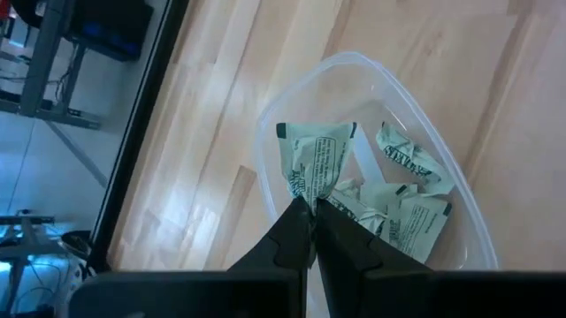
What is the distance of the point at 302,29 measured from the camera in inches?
9.35

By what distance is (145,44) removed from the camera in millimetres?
2143

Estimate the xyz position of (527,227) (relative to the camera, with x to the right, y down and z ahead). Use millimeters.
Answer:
(115, 31, 135)

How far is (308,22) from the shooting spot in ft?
0.770

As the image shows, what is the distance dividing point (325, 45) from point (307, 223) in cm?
17.6

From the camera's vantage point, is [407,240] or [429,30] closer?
[407,240]

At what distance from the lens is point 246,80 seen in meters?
0.268

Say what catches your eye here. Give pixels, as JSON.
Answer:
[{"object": "larger clear bin", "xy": [275, 151]}]

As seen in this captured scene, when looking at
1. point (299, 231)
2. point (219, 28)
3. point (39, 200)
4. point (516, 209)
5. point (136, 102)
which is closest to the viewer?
point (299, 231)

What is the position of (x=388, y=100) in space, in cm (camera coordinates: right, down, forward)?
(6.7, -4.0, 18.5)

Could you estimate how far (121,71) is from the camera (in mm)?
2326

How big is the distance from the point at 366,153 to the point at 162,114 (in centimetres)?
26.4

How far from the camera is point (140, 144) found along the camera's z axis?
366 millimetres

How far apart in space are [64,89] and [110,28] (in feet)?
2.689

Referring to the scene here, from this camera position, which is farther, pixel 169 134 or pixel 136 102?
pixel 136 102

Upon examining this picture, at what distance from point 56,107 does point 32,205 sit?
5.121 ft

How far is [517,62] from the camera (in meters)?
0.147

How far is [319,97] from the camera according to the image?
217 mm
